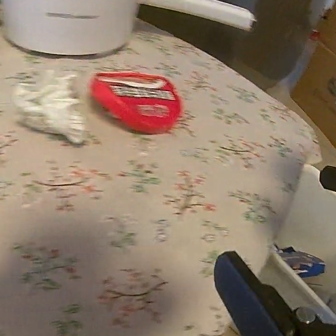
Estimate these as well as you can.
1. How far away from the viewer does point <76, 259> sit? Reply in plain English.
Point <76, 259> appears at a camera distance of 0.214 meters.
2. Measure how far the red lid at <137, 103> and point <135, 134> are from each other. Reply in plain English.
Straight-line distance, the red lid at <137, 103> to point <135, 134>: 0.035 meters.
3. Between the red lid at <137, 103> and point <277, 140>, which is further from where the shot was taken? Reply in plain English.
Comparing how far point <277, 140> and the red lid at <137, 103> are from the camera, the farther is point <277, 140>.
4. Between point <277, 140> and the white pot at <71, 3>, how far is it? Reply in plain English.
The distance from the white pot at <71, 3> to point <277, 140> is 0.329 meters.
